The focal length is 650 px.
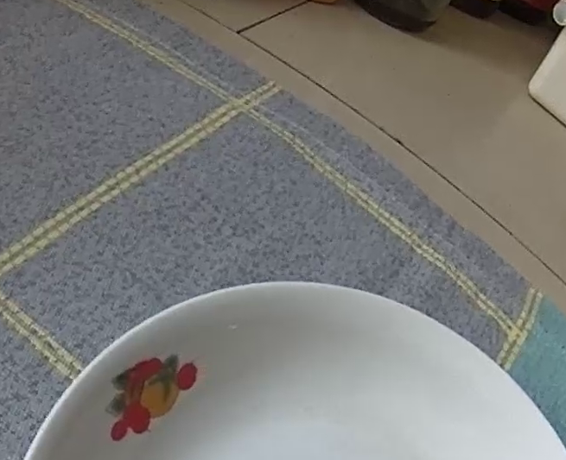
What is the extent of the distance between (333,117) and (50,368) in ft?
0.623

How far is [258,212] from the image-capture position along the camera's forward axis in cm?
24.9

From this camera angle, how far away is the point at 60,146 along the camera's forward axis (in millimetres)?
237

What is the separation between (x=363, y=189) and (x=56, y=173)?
12.9 centimetres

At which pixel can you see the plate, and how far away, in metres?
(306,426), 0.175 metres

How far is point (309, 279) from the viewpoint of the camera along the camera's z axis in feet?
0.774

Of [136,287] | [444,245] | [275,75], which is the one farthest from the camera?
[275,75]

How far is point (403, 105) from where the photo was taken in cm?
34.7

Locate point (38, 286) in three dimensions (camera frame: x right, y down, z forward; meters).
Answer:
(-0.077, 0.017, 0.193)

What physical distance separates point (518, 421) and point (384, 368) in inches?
1.81

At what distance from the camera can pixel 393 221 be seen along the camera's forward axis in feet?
0.903

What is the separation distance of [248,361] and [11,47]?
190mm

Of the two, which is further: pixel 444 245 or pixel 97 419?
pixel 444 245

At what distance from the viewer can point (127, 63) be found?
0.284 m

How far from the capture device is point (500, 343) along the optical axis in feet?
0.839

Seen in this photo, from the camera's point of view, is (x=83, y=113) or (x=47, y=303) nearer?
(x=47, y=303)

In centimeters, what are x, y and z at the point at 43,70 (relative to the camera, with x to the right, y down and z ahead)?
(-10.1, -7.3, 26.3)

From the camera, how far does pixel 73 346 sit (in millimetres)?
185
